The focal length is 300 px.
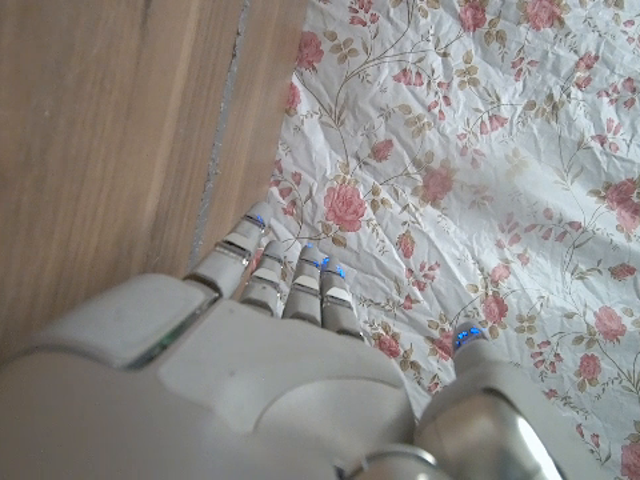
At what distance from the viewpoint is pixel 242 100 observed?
1.049 ft

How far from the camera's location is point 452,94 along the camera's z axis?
53.6 centimetres

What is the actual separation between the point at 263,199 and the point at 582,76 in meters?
0.597

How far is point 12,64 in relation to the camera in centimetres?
10.5

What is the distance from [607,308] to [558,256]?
0.131 meters

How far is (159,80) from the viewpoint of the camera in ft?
0.593

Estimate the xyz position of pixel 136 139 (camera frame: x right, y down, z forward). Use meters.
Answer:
(-0.100, -0.051, 0.171)

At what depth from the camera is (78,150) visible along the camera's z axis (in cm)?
13.5

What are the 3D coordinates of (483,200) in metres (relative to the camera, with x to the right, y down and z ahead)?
(0.301, -0.066, 0.537)

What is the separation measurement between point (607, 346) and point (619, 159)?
32.1 cm

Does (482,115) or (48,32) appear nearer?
(48,32)

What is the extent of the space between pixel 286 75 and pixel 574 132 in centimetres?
52.2

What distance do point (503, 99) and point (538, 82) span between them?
0.216ft

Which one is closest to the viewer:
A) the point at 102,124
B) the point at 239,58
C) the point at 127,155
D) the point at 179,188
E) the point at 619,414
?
the point at 102,124

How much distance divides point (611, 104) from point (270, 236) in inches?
25.67

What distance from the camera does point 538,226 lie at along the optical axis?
1.759 ft

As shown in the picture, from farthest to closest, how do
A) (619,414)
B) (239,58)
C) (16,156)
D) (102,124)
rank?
1. (619,414)
2. (239,58)
3. (102,124)
4. (16,156)

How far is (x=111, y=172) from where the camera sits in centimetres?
15.7

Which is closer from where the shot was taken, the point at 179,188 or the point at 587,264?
the point at 179,188

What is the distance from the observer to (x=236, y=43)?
0.904ft

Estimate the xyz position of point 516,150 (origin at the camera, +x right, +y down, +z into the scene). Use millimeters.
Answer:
(364, -153, 538)

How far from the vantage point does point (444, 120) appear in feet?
1.751
